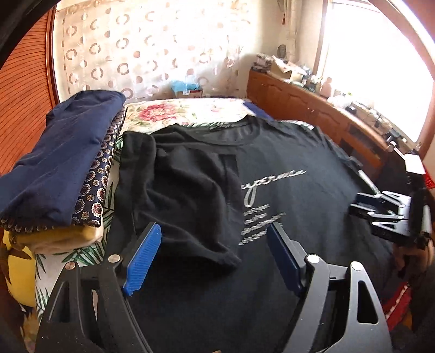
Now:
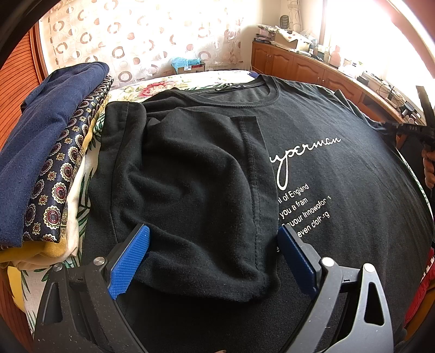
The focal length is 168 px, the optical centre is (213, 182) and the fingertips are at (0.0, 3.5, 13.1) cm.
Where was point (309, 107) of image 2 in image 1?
[283, 144]
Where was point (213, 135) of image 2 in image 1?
[204, 167]
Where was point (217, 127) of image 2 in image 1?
[207, 161]
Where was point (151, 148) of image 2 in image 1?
[161, 172]
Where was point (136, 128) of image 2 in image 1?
[150, 156]
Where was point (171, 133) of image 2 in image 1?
[175, 163]
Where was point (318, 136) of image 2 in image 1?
[284, 169]
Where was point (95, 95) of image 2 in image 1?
[116, 124]
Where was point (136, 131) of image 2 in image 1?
[150, 158]
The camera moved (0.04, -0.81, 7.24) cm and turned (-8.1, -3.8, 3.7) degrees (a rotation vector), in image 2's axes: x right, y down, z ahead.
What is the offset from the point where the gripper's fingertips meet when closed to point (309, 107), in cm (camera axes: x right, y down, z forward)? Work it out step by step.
Same point in image 1: (283, 144)
Lens distortion: too large to triangulate
Estimated depth ≈ 22.5 cm
Right of the camera ≈ 15.9 cm
Down from the camera ≈ -12.4 cm
From the fingertips = (right, down, depth) - fingertips = (15.9, -12.4, 22.5) - (0.0, 3.5, 13.1) = (15.9, -15.9, 9.4) cm
Between the fingers? no
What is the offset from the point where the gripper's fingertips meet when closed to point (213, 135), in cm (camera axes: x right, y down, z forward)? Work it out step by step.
Same point in image 1: (204, 167)
Lens distortion: small
Corrected for the turn = (204, 167) rotated by (8.1, 3.8, -3.7) degrees = (213, 143)
Parallax in y = 143 - 135 = 8 px, too small to triangulate
Estimated depth ≈ 15.8 cm
Right of the camera ≈ 0.0 cm
Down from the camera ≈ -4.6 cm
From the fingertips = (right, down, depth) - fingertips = (0.0, -4.6, 15.8) - (0.0, 3.5, 13.1) = (0.0, -8.1, 2.7) cm
Between the fingers? no
